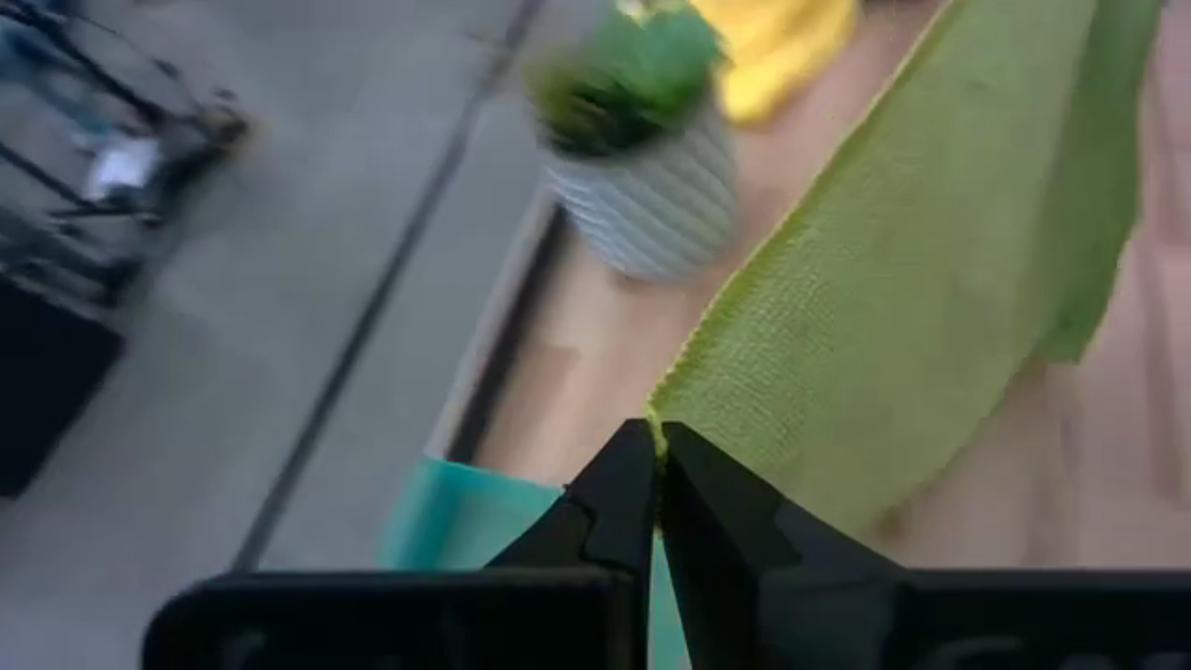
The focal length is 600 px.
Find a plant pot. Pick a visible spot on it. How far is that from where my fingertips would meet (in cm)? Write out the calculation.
Where the fingertips would meet: at (656, 446), depth ≈ 11.0 cm
Plant pot: at (646, 198), depth ≈ 38.8 cm
Ahead = object depth - fingertip depth = 38.8 - 11.0 = 27.8 cm
Right of the fingertips ≈ 2.0 cm
Down from the fingertips ≈ -11.1 cm
Straight-line distance = √(ahead² + right² + down²) = √(27.8² + 2.0² + (-11.1)²) = 30.0 cm
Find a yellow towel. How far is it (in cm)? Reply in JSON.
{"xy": [784, 36], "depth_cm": 53.8}
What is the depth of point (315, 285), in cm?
198.5
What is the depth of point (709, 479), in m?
0.080
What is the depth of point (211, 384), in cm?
191.7
